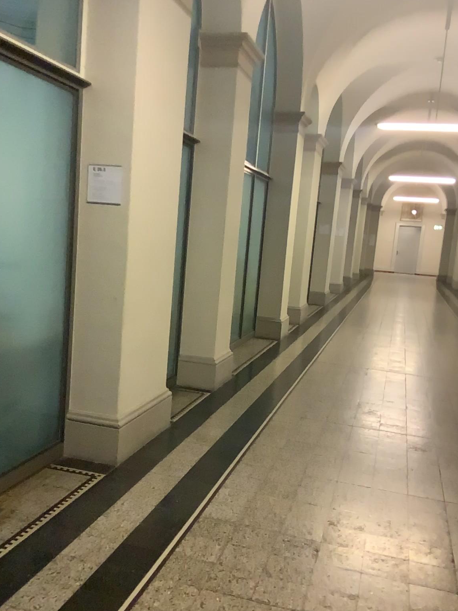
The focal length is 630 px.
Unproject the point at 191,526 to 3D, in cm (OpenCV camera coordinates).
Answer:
(-18, 107, 305)

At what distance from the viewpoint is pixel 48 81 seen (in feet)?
10.8

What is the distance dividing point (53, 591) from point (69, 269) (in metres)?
1.90

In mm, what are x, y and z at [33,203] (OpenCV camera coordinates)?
(-1023, -532, 3291)

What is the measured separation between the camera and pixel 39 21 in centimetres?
331

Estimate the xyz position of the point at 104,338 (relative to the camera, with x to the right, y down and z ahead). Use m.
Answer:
(-0.75, 0.19, 3.78)

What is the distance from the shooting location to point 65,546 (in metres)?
2.73

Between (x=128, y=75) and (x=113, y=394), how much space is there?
6.02ft

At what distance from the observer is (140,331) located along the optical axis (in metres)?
3.95

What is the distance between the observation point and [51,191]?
3.48 metres

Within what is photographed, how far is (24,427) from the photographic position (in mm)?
3423

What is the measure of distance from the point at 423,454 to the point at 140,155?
2708 millimetres

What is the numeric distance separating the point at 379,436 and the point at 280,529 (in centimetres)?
175

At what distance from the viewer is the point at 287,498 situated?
3.45 metres

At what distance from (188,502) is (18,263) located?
1.52 m

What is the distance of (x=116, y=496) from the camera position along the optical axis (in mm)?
3295

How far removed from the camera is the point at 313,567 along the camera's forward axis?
9.03ft
